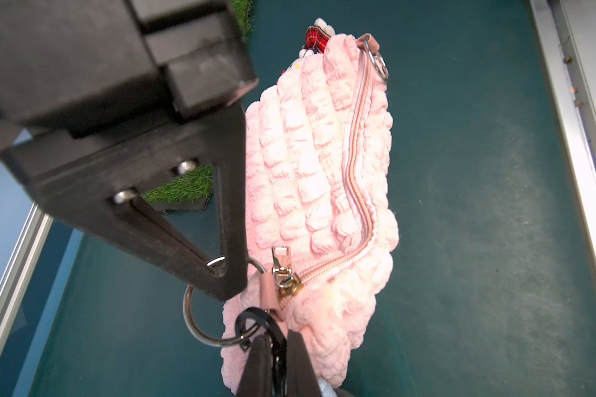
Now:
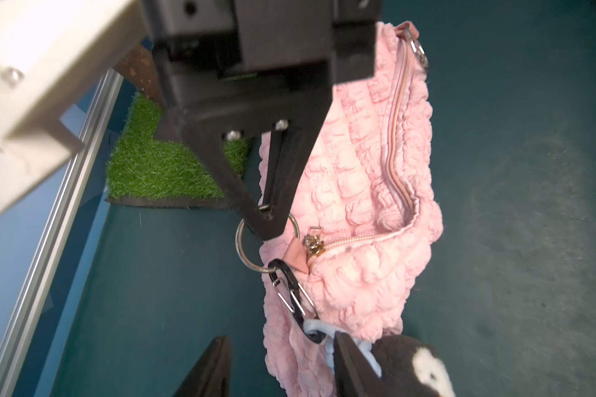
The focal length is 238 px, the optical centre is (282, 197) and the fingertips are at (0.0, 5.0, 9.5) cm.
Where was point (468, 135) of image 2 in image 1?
[424, 121]
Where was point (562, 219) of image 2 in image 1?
[508, 189]
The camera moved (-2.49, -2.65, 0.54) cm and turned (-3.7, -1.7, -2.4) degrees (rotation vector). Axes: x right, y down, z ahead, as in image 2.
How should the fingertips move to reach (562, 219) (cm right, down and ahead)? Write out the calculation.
Same point in image 1: (508, 189)
Lens distortion: small
Without the rotation = (508, 189) rotated by (3.7, 1.7, 2.4) degrees = (523, 183)
Parallax in x = 523 - 562 = -39 px
Pixels from centre = 523 - 282 = 241 px
Depth = (focal length * move right - pixels from centre * move ahead) / parallax = (238 * (-2.49) - 241 * 0.54) / (-39) = (-592.62 - 130.14) / (-39) = -722.76 / (-39) = 18.5 cm
Right of the camera = (x - centre x) * depth / focal length = (562 - 282) * 18.5 / 238 = 21.8 cm
Down from the camera = (y - centre y) * depth / focal length = (219 - 197) * 18.5 / 238 = 1.7 cm
From the fingertips = (right, down, depth) - fingertips = (21.8, 1.7, 18.5) - (0.0, 5.0, 9.5) = (21.8, -3.3, 9.0) cm
Between the fingers? no
